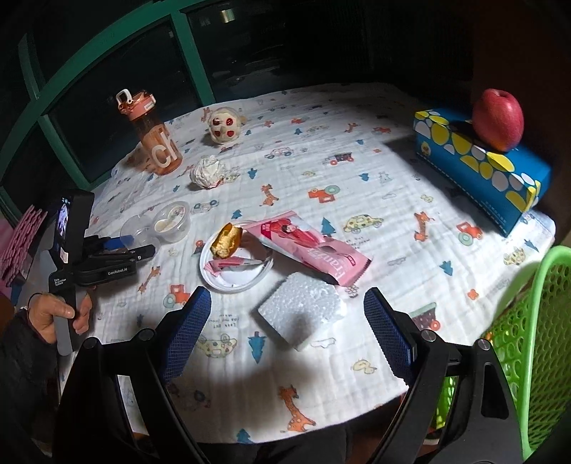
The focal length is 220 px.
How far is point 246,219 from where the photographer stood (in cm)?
30.8

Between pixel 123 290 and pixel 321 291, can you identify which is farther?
pixel 123 290

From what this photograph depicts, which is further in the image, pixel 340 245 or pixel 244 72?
pixel 244 72

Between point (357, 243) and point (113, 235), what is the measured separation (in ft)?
1.528

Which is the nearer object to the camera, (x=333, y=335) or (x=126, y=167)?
(x=333, y=335)

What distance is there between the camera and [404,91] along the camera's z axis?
1.830 ft

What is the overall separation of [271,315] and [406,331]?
0.133 metres

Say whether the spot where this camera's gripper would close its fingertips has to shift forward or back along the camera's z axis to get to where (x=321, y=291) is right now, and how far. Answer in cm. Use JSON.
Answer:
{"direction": "forward", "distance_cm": 5.8}

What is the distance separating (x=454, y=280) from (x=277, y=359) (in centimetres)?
19.7

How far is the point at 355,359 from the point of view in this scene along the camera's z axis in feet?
0.531

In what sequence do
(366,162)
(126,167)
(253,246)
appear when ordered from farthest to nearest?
1. (126,167)
2. (366,162)
3. (253,246)

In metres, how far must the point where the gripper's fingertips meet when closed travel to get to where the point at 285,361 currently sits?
0.093

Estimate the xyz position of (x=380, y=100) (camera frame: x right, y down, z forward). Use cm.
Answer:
(26.8, -37.4, 51.4)

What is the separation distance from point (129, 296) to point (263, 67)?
69.3 centimetres

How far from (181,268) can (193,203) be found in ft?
0.441

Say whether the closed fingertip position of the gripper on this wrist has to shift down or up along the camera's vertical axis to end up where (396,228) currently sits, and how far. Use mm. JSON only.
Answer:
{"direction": "up", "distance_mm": 39}

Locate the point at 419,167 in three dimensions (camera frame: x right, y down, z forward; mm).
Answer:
(218, -103, 306)

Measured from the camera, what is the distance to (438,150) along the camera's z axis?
26.4 cm

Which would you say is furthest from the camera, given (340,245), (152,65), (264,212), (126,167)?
(126,167)

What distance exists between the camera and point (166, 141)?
0.417 metres

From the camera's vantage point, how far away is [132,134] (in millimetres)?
574

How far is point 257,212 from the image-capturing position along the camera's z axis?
1.024ft

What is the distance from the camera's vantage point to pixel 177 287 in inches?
10.01

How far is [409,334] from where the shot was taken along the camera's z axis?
71 mm

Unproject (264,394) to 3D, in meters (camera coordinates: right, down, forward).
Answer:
(-0.020, 0.145, 0.155)

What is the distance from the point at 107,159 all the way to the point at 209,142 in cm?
47.8

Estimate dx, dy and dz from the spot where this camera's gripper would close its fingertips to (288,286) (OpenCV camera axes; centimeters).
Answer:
(0.0, 1.6, 7.4)
